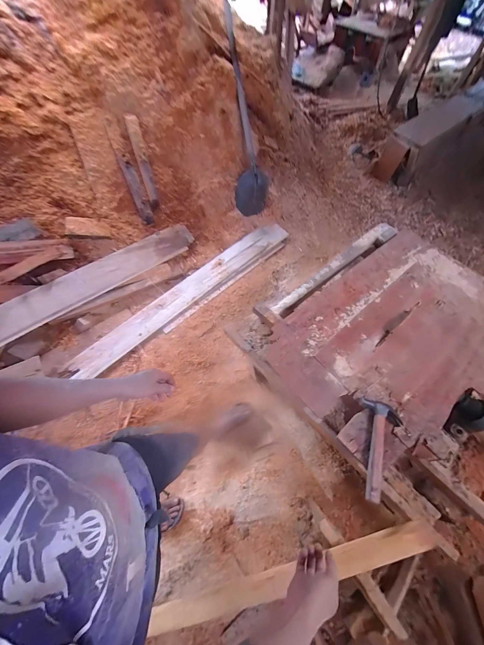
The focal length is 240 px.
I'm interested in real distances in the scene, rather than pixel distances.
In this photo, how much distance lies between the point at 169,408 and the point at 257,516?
63.9 centimetres

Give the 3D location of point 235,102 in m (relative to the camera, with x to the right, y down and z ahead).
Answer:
(-0.048, -1.567, 1.718)

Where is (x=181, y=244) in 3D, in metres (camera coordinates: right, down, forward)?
(-0.425, -0.544, 1.692)

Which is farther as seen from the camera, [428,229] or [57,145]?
[428,229]

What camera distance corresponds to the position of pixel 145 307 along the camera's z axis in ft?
4.992

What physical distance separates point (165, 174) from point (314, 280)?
1329 mm

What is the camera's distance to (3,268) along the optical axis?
1.405m

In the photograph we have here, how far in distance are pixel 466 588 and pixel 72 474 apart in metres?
1.105

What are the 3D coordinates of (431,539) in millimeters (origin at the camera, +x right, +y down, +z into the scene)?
(471, 541, 601)

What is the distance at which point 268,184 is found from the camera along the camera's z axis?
6.271 ft

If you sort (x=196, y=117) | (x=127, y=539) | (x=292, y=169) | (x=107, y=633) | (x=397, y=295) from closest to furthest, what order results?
(x=107, y=633)
(x=127, y=539)
(x=397, y=295)
(x=196, y=117)
(x=292, y=169)

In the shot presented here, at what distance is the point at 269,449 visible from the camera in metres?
1.159

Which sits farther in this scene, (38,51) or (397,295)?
(38,51)

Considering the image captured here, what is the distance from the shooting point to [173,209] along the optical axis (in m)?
1.719

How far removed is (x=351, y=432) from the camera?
0.744 metres

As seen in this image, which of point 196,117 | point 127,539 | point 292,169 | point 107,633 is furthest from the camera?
point 292,169

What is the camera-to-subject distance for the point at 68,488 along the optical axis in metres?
0.293

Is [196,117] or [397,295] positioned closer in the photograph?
[397,295]

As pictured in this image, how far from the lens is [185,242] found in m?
1.699

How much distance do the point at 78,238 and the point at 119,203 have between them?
1.172 feet

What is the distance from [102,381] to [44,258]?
4.665 feet

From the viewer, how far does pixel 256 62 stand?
179.2 centimetres

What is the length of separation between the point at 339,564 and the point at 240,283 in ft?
4.645
